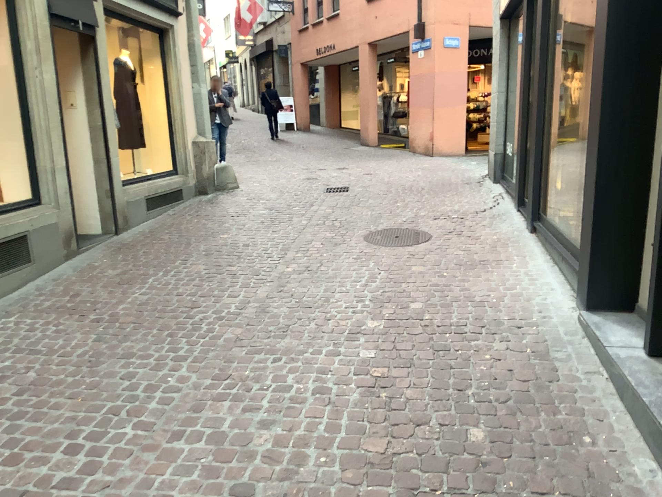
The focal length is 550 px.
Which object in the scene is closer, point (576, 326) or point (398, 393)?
point (398, 393)

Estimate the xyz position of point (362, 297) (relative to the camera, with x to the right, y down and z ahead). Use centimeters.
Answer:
(28, 37, 412)

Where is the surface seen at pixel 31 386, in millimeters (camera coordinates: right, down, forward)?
(-1641, 763, 3053)

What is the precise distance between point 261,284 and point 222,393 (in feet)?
5.50

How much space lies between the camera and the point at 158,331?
3.72 m

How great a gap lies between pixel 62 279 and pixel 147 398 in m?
2.54

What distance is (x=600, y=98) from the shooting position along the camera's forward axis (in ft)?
10.3

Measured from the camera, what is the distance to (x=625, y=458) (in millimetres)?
2236

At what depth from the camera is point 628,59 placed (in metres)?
3.08

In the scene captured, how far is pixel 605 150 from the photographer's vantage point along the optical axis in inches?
126

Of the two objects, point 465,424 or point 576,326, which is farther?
point 576,326

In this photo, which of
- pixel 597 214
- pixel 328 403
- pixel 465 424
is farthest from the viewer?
pixel 597 214

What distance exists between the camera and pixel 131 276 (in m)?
4.87

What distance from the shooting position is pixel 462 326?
11.5 feet

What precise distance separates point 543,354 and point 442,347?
22.0 inches

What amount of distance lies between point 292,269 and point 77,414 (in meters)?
2.40

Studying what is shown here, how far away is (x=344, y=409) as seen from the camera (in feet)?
8.90

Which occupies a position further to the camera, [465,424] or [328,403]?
[328,403]

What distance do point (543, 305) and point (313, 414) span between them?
6.20 ft

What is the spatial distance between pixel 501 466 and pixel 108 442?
5.76 ft

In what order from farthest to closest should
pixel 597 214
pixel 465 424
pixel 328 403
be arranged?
1. pixel 597 214
2. pixel 328 403
3. pixel 465 424

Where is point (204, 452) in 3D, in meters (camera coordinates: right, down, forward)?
(-0.54, 0.91, 2.44)

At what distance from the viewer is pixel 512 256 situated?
4.74 metres
